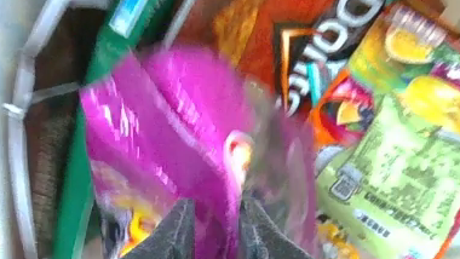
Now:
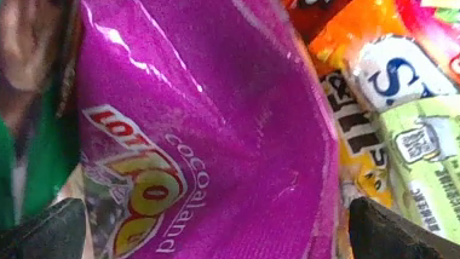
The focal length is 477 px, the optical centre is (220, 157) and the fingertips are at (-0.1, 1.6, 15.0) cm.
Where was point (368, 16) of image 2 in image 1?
[312, 139]
